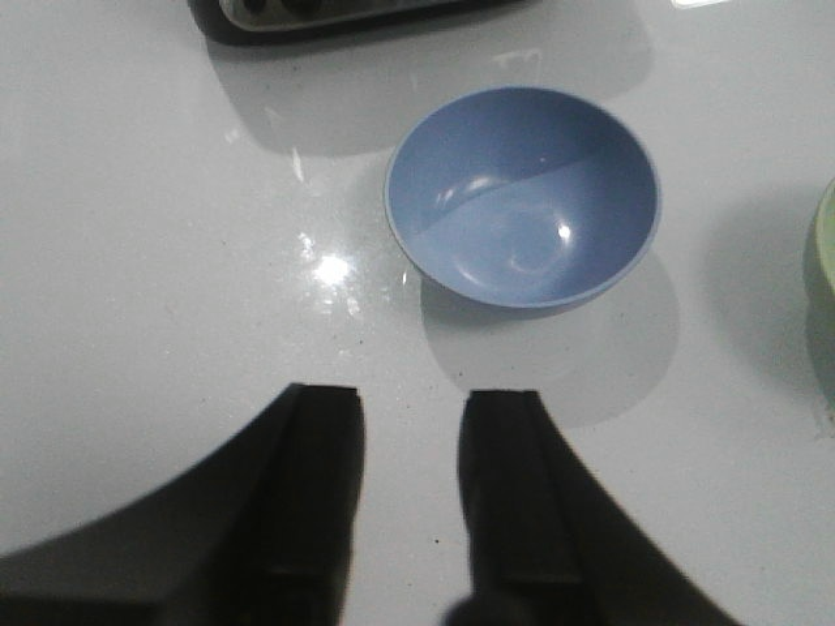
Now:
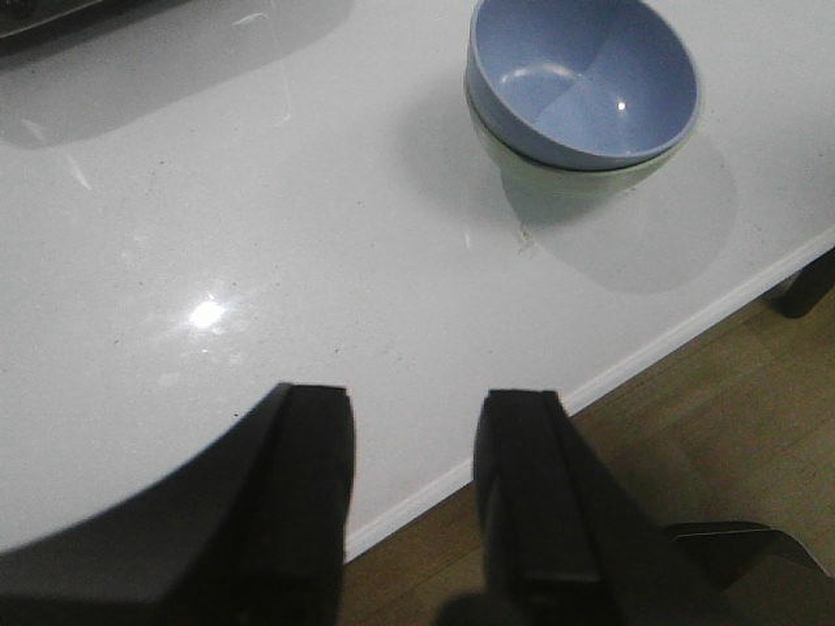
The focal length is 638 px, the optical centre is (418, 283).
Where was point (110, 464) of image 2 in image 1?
hidden
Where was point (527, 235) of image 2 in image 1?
[832, 421]
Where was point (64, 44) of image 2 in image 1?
[330, 46]
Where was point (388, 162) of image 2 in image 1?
[666, 274]
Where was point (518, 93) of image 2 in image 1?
out of view
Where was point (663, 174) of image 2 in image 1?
out of view
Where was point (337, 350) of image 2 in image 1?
hidden
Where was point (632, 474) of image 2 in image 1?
hidden
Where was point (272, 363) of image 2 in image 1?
hidden
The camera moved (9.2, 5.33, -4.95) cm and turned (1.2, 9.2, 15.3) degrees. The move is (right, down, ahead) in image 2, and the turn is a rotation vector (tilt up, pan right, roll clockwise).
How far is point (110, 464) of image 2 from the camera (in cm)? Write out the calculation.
Same point in image 1: hidden, so can't triangulate
Estimated depth ≈ 33.3 cm
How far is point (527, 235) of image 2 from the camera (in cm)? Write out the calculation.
Same point in image 1: (832, 421)
Lens distortion: small
Without the rotation = (832, 421) rotated by (-1.2, -9.2, -15.3) degrees = (722, 330)
Parallax in x = 722 - 527 = 195 px
Pixels from centre = 722 - 418 = 304 px
Depth = (focal length × move right - pixels from centre × move ahead) / parallax = (638 × 9.2 - 304 × (-4.95)) / 195 = (5869.6 - (-1504.8)) / 195 = 7374.4 / 195 = 37.8 cm
